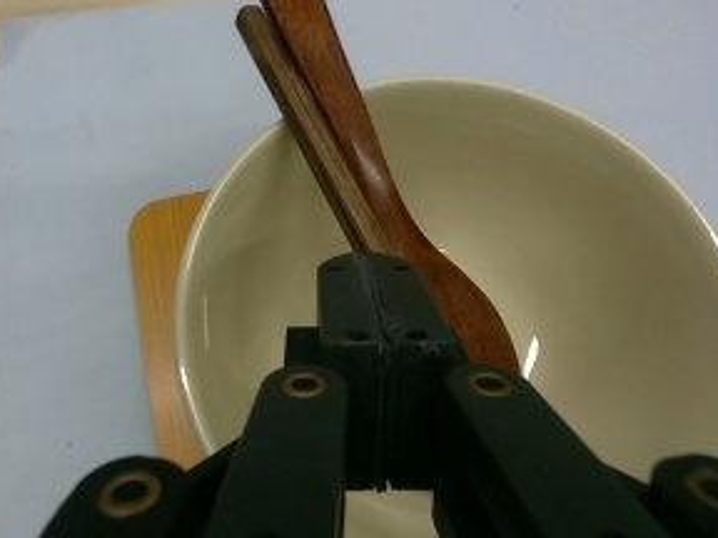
[request] In this picture, how far from the camera is the brown wooden spoon at (377, 185)?
[reply] 12.2 cm
[request] In this picture, how far from the camera is the cream round bowl at (589, 272)?
[reply] 15.3 cm
[request] In this picture, how far from the camera is the thin brown wooden chopstick at (305, 123)?
[reply] 12.5 cm
[request] In this picture, how far from the camera is the point at (514, 23)?
[reply] 24.9 cm
[request] In this picture, how far from the camera is the point at (664, 317)?
[reply] 13.6 cm
